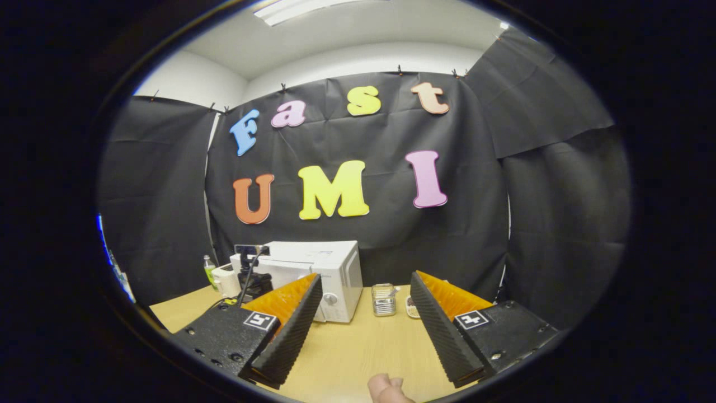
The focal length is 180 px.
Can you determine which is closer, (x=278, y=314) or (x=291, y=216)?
(x=278, y=314)

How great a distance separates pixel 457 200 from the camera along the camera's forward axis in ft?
2.466

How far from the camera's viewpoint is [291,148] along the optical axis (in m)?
0.891

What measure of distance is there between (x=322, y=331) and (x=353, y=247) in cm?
35.6

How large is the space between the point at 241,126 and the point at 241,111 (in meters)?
0.159

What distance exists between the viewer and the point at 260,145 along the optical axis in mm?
890

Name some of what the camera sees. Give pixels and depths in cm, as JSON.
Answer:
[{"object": "small metal basket", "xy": [384, 299], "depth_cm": 51.1}, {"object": "microwave", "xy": [330, 269], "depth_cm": 43.2}]

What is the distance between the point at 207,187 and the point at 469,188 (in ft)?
5.079

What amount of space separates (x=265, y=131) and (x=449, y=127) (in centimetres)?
104.3

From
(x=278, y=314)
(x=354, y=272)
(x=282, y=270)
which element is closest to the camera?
(x=278, y=314)

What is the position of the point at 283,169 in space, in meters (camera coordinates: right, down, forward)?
(-0.417, -0.223, 0.889)

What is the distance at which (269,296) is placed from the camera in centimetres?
9.7

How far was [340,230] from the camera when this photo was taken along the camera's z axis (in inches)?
32.92

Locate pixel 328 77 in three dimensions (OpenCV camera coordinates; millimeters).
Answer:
(-219, -1010, 926)

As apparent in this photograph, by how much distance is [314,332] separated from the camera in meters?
0.392

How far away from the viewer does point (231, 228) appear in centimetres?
89.4

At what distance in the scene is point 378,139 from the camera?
83.6cm

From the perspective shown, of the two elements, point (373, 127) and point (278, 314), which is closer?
point (278, 314)
